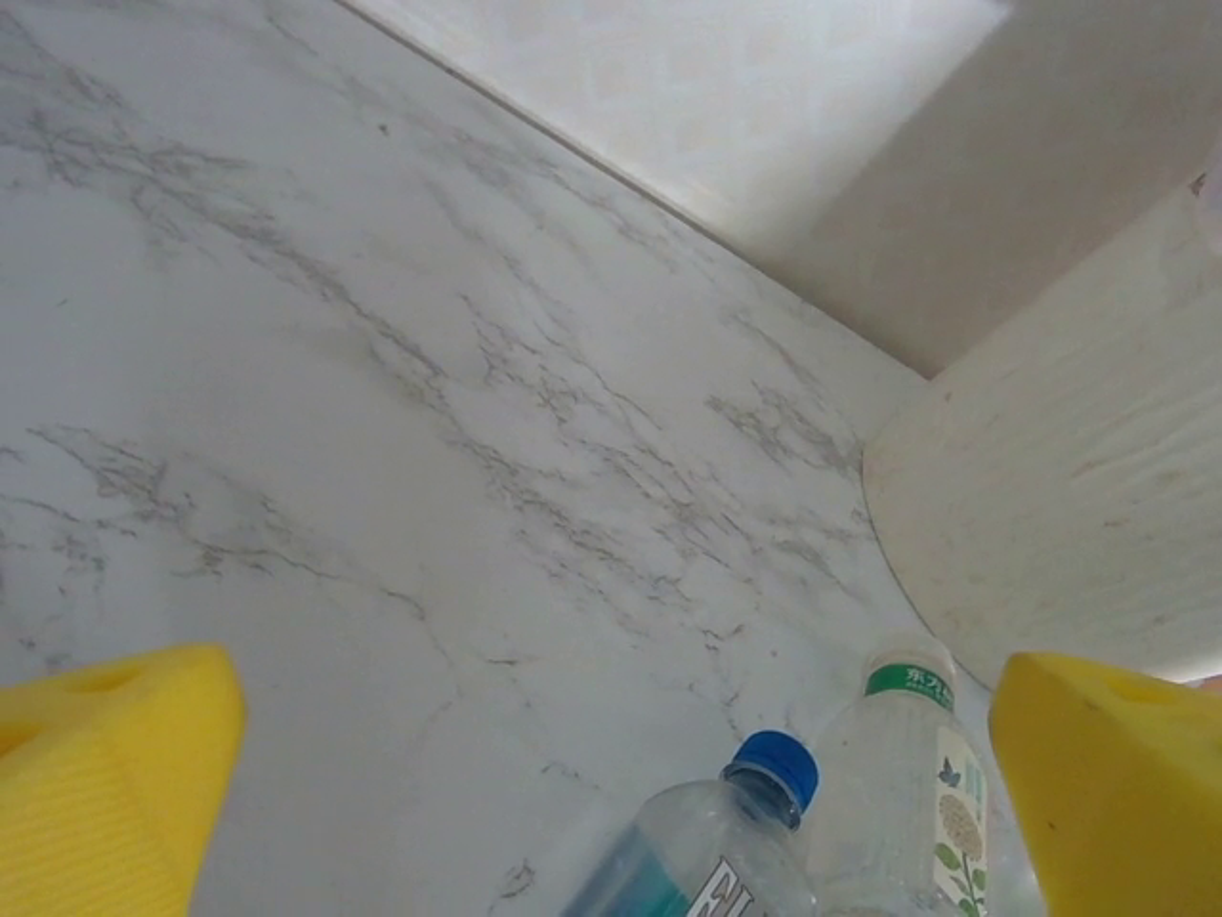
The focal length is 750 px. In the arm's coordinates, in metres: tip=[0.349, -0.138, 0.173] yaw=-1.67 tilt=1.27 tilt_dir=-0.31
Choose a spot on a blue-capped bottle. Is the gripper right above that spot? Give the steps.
Blue-capped bottle: at (728, 841)
Spot straight below the gripper: (274, 879)
Offset right in the image ≈ 0.114 m
Offset up in the image ≈ 0.015 m
Image right, in the arm's axes = (cos(yaw), sin(yaw)) = (cos(-1.67), sin(-1.67)) = (-0.099, -0.995)
Image up, in the arm's axes = (-sin(yaw), cos(yaw)) = (0.995, -0.099)
Move = offset right × image right + offset up × image up = 0.114 × (-0.099, -0.995) + 0.015 × (0.995, -0.099) = (0.004, -0.115) m
Target = tip + move = (0.349, -0.138) + (0.004, -0.115) = (0.353, -0.253) m
Length of the move = √(0.004² + (-0.115)²) = 0.115 m
Lined up (within 0.02 m)? 0.115 ≥ 0.02, so no
